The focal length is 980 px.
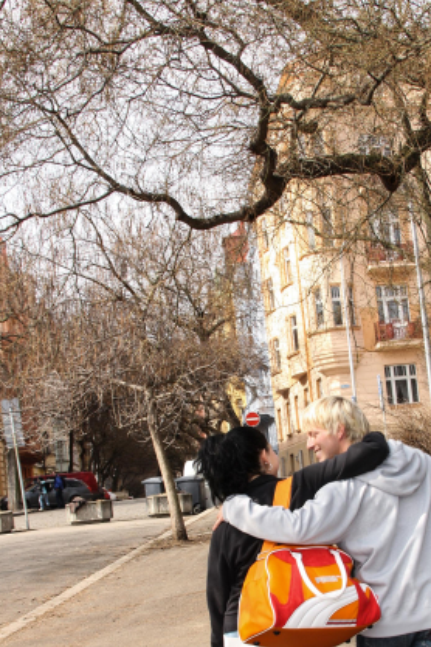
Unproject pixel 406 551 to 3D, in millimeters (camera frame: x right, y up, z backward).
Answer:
(648, -770, -3231)

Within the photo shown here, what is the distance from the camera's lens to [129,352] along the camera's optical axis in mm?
16542

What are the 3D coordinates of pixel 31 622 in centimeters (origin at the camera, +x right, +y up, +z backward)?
(-194, -314, -1017)

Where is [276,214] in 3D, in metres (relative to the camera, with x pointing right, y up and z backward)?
(0.71, 1.23, -11.39)

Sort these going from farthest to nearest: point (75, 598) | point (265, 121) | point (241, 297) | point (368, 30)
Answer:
point (241, 297), point (75, 598), point (265, 121), point (368, 30)

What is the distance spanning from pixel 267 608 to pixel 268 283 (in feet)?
49.0

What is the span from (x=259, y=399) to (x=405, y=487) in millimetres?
33836

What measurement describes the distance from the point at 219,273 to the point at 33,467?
212 feet

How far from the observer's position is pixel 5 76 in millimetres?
9575

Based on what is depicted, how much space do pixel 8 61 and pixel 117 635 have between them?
538 centimetres

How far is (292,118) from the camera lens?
33.8 feet

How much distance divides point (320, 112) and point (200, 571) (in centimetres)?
626

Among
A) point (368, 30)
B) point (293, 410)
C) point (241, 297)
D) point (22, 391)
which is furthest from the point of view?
point (293, 410)

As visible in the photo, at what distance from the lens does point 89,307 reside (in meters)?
15.0

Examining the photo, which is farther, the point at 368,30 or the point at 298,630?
the point at 368,30

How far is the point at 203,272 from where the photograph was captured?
1687 centimetres

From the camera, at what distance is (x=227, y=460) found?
10.9 feet

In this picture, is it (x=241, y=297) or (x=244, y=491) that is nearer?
(x=244, y=491)

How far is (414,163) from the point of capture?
10.2 metres

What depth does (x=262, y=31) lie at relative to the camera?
9.16m

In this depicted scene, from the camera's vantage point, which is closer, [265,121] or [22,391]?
[265,121]

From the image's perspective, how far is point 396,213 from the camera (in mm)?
11282

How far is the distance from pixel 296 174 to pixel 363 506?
759 cm
